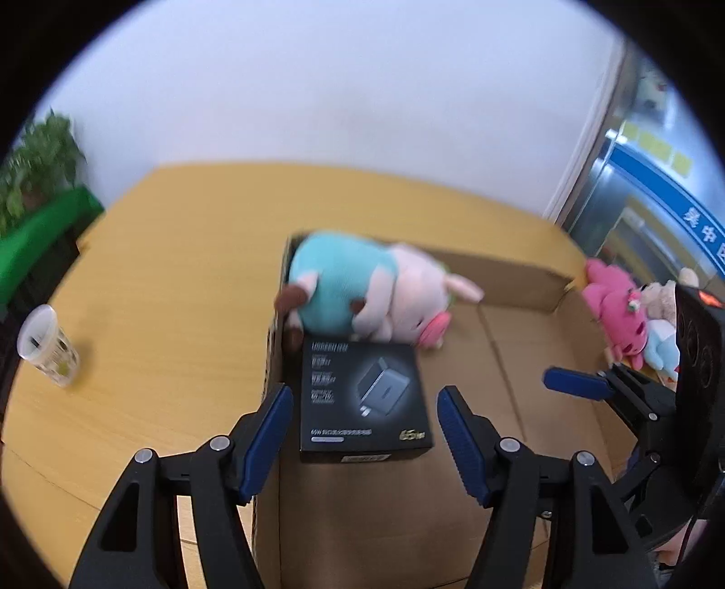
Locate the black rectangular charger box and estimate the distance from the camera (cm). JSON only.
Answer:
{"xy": [363, 399], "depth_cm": 21.5}

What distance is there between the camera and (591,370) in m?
0.322

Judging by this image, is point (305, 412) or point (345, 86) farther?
point (345, 86)

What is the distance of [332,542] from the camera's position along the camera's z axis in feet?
0.556

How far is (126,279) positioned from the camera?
29.3cm

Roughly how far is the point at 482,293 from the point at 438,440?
0.235 metres

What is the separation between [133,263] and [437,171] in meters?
0.799

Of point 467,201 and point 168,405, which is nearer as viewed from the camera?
point 168,405

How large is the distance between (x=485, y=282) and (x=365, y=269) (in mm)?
214

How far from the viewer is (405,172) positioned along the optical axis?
2.440ft

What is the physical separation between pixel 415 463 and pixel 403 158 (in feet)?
2.494

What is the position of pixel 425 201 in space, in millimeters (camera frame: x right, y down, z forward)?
(148, -271, 620)

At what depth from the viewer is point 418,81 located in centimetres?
52.6

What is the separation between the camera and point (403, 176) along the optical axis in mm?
709

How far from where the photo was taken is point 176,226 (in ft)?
1.269

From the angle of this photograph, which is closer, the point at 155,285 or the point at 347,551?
the point at 347,551

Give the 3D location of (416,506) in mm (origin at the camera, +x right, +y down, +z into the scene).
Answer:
(46, 170, 201)

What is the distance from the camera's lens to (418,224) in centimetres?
53.0

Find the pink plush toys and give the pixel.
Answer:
(621, 313)
